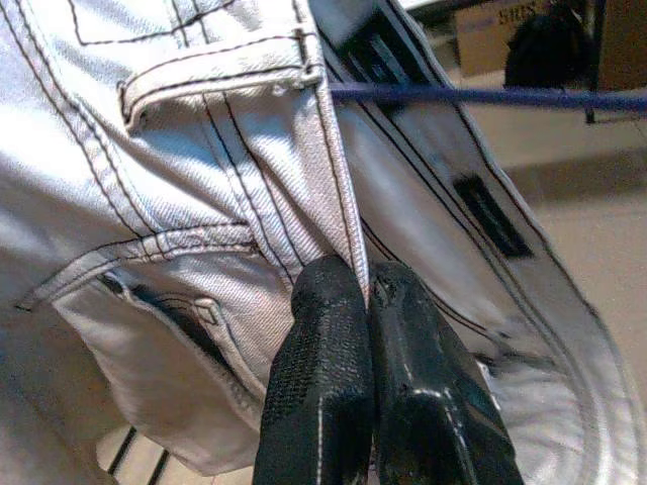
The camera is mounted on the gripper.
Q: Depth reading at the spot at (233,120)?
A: The scene depth at the spot at (233,120) is 90 millimetres.
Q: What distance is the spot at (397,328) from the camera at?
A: In this image, the depth of the spot at (397,328) is roughly 66 millimetres.
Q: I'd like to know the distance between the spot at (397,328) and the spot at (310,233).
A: From the spot at (397,328) to the spot at (310,233) it is 37 millimetres.
